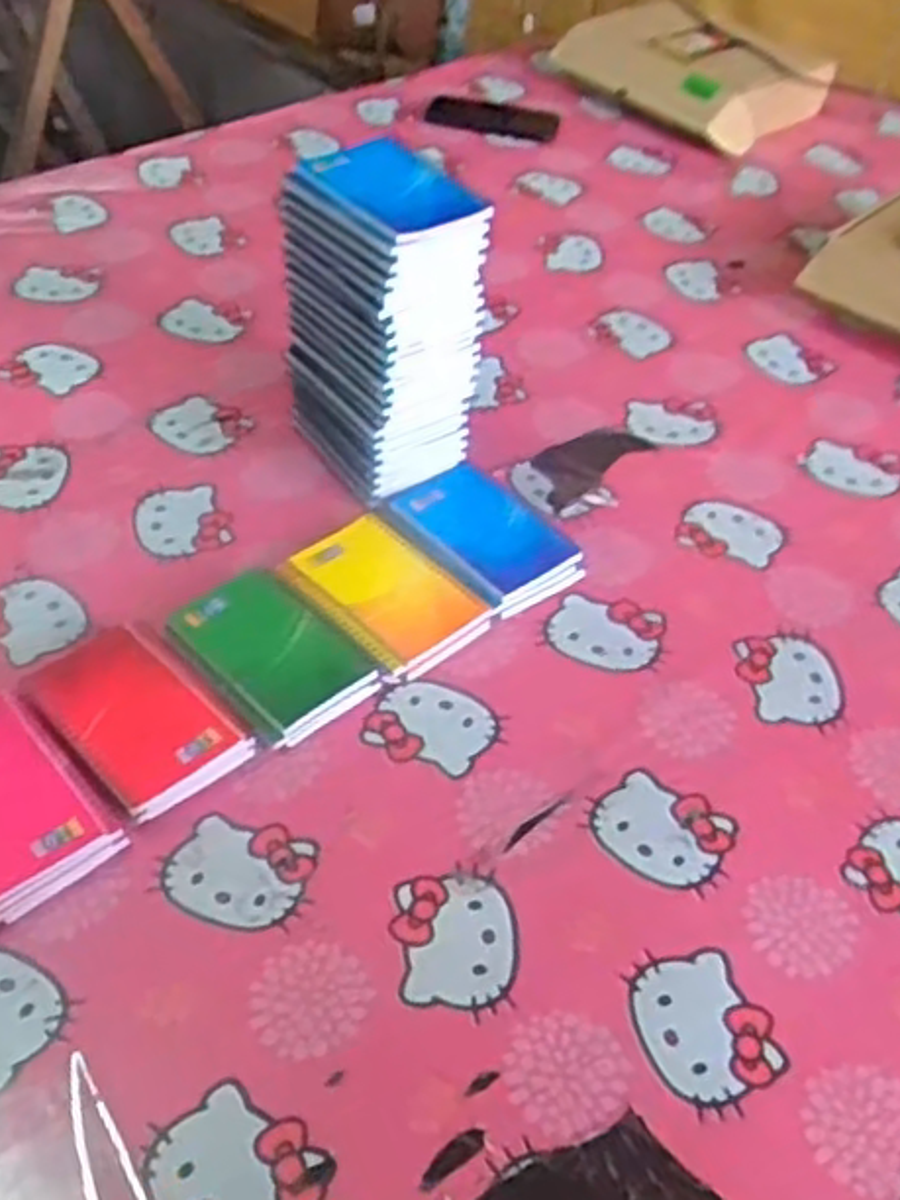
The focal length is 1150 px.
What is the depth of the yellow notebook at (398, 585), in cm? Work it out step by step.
Opposite edges: (325, 536), (454, 653)
Physical size ≈ 12.6 cm
Size in the image = √((454 − 325)² + (653 − 536)²) = 174 px
Depth = focal length × physical size ÷ size in the image = 1150 × 12.6 ÷ 174 = 83.3 cm
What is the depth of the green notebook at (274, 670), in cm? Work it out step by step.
Opposite edges: (211, 589), (335, 719)
Physical size ≈ 12.3 cm
Size in the image = √((335 − 211)² + (719 − 589)²) = 180 px
Depth = focal length × physical size ÷ size in the image = 1150 × 12.3 ÷ 180 = 78.6 cm
